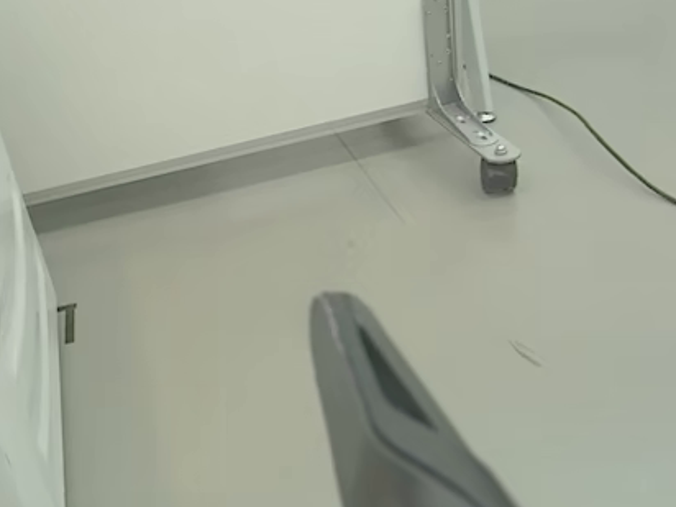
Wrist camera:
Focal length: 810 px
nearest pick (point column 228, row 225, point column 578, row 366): point column 578, row 366
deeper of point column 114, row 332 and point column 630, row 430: point column 114, row 332
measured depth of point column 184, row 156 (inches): 41.1
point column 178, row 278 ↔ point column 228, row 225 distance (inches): 4.3
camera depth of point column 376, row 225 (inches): 36.8
